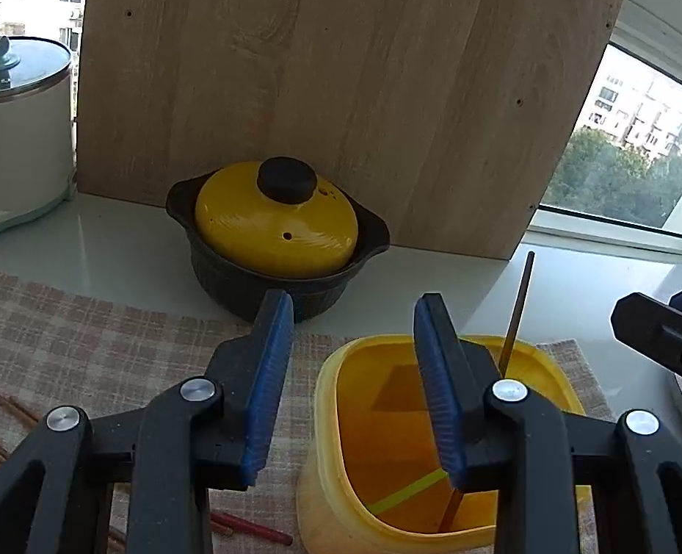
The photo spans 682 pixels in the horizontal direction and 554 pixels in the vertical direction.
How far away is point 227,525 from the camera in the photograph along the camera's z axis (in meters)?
0.258

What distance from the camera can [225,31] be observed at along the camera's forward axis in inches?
14.23

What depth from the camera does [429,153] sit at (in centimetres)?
46.9

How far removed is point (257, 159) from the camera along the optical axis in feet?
1.480

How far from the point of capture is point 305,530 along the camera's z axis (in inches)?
10.01

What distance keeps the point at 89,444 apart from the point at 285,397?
0.936ft

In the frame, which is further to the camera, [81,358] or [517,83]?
[517,83]

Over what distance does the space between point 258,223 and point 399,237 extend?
231 mm

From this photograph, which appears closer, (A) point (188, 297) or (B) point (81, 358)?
(B) point (81, 358)

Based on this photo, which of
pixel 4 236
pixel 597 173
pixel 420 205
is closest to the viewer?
pixel 4 236

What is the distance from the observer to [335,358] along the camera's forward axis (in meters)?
0.219

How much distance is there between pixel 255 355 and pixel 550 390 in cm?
21.0

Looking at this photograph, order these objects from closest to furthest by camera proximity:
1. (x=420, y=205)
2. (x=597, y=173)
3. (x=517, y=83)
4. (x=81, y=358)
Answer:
1. (x=81, y=358)
2. (x=517, y=83)
3. (x=420, y=205)
4. (x=597, y=173)

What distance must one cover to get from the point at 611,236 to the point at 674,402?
344 millimetres

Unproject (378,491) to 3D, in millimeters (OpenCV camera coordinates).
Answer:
(26, 160, 308)

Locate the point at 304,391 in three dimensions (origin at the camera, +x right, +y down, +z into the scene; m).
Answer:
(-0.029, 0.094, 0.359)

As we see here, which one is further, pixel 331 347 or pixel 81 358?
pixel 331 347

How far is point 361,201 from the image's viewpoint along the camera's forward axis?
499 millimetres

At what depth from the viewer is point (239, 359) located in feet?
0.319

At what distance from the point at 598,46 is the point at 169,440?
1.762 ft

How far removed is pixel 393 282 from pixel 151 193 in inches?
11.18

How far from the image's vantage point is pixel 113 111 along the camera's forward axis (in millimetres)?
397

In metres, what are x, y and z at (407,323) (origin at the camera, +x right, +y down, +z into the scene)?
(0.067, 0.048, 0.452)
